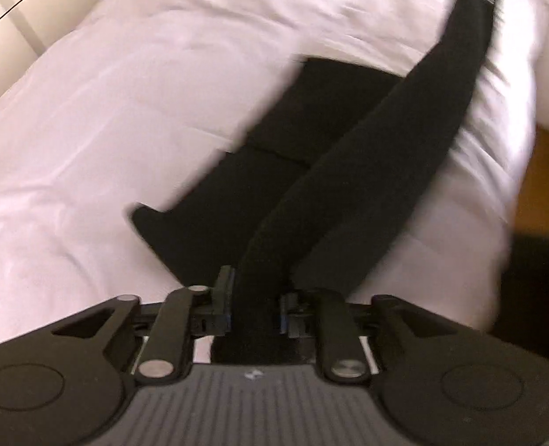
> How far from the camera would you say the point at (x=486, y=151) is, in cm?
34.7 cm
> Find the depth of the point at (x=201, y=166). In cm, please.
44.2 cm
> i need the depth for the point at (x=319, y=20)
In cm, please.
56.1 cm
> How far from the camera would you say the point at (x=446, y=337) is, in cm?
6.9 cm
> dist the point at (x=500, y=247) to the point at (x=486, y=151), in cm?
12.7 cm
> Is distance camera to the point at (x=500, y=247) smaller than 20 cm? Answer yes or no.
No
